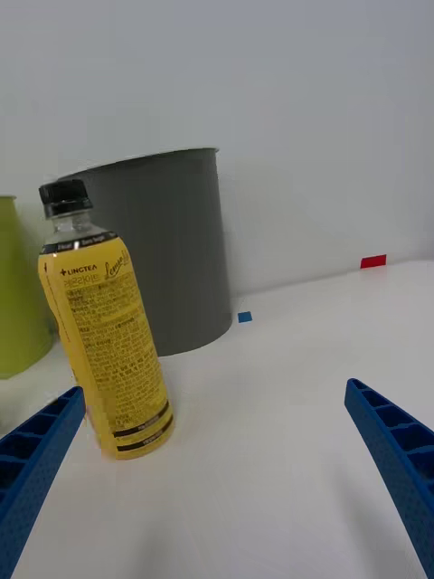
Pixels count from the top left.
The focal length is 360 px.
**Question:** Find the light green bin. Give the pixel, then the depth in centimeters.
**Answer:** 19,295, 48.0 cm

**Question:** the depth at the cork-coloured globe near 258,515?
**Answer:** no cork-coloured globe visible

